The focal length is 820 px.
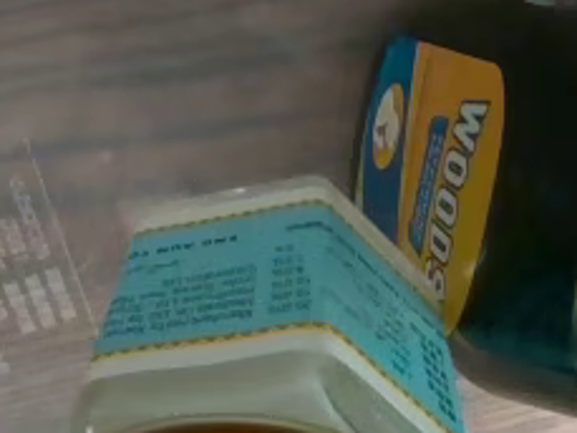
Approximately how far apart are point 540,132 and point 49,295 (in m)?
0.10

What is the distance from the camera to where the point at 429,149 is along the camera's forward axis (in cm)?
12.9

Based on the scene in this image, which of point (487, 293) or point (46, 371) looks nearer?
point (487, 293)

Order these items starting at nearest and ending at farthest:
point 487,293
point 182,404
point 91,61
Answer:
point 182,404 → point 487,293 → point 91,61

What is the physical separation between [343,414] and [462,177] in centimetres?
5.3

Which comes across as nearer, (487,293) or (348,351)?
(348,351)

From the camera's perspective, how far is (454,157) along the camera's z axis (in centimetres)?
12.2

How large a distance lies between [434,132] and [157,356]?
0.06 meters

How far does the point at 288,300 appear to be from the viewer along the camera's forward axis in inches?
3.40

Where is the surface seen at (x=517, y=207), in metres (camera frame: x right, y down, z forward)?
(0.030, -0.001, 0.109)

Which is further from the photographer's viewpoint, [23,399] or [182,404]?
[23,399]

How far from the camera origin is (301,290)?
8.7 cm

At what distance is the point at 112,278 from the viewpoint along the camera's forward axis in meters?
0.16

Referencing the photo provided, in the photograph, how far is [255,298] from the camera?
0.09 meters

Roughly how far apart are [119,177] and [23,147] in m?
0.02

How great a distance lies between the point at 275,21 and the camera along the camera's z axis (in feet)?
0.50

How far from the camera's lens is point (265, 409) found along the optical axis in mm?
75

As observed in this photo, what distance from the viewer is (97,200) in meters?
0.16

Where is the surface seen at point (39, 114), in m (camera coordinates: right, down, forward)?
(-0.046, -0.019, 0.151)

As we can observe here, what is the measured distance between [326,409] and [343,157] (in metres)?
0.09

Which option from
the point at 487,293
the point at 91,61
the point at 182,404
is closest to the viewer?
the point at 182,404

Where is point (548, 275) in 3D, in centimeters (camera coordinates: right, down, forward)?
(3.2, 0.7, 10.2)
